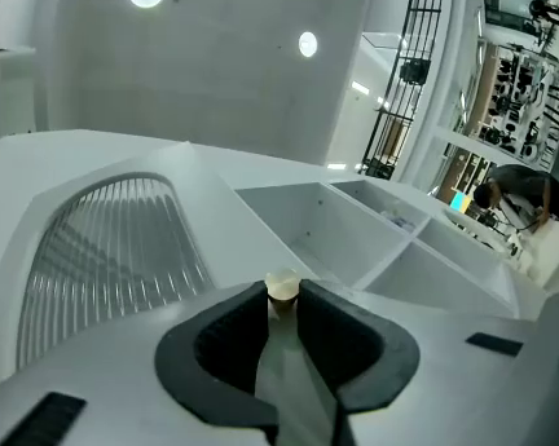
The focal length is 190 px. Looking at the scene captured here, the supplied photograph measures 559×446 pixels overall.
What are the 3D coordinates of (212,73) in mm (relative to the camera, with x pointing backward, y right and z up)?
(-3259, -1448, 3130)

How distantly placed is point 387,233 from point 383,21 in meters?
6.027

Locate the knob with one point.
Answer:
(281,286)

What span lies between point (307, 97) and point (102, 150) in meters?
4.855

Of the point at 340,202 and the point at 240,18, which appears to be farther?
the point at 240,18

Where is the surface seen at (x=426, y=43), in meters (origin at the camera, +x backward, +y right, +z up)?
(-2.508, 3.271, 3.752)

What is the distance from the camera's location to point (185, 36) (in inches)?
99.77

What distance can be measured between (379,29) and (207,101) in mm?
4745

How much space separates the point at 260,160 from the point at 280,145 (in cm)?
390.4

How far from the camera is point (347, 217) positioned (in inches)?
22.82

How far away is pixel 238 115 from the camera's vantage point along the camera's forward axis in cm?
413.5

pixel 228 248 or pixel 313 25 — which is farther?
pixel 313 25

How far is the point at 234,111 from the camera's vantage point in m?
4.035

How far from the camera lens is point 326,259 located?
0.674 m

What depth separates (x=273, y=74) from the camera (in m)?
3.750

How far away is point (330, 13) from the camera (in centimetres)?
305.9

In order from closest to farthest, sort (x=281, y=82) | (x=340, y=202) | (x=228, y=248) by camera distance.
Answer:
(x=228, y=248)
(x=340, y=202)
(x=281, y=82)

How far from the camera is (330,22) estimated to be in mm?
3227
